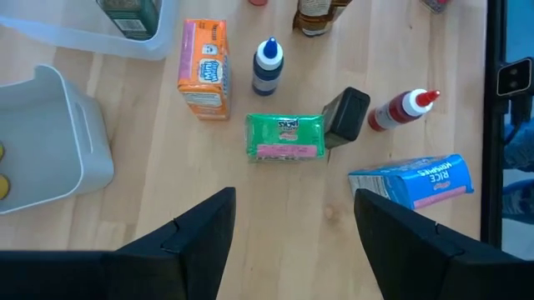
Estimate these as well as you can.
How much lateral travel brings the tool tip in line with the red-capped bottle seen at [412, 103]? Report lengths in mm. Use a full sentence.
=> The off-center distance of the red-capped bottle seen at [412, 103] from the gripper centerline is 144 mm right.
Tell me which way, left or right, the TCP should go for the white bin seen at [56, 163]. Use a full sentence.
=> To bring the tool in line with the white bin seen at [56, 163], nudge it left.
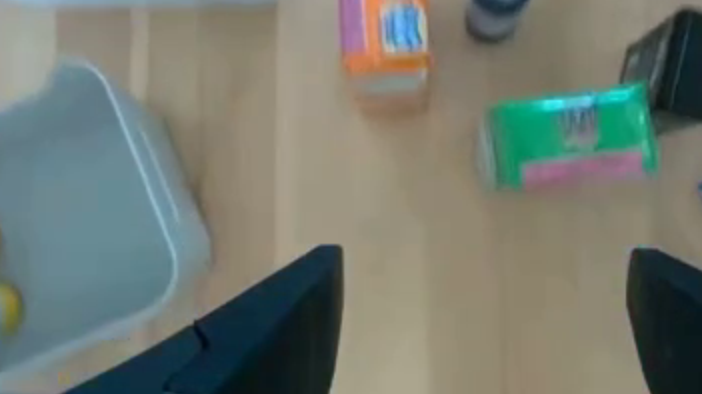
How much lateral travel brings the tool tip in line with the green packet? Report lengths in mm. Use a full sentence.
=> The off-center distance of the green packet from the gripper centerline is 54 mm right.
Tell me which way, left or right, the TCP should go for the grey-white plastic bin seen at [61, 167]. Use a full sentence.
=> To bring the tool in line with the grey-white plastic bin seen at [61, 167], nudge it left.
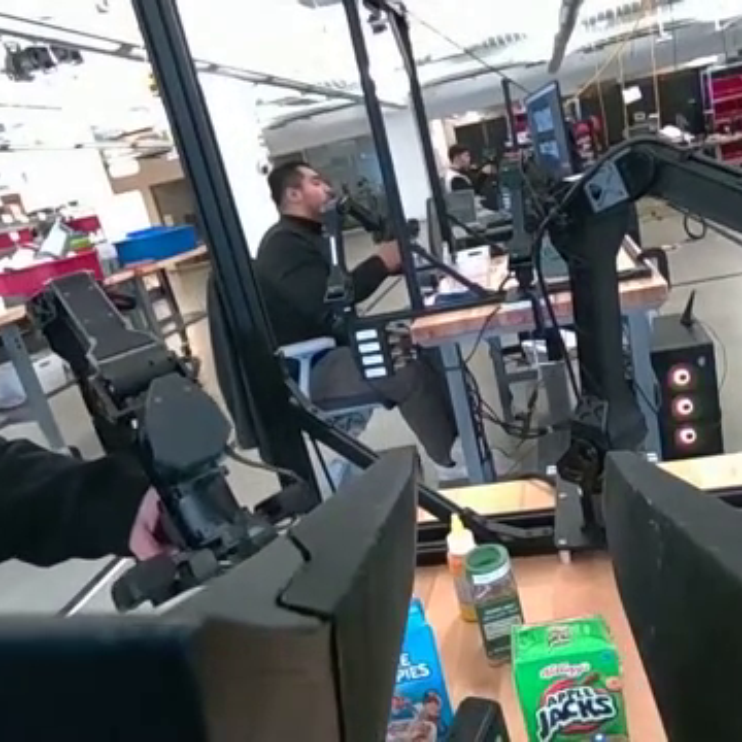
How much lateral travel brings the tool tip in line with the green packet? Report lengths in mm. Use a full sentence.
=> The off-center distance of the green packet from the gripper centerline is 67 mm right.
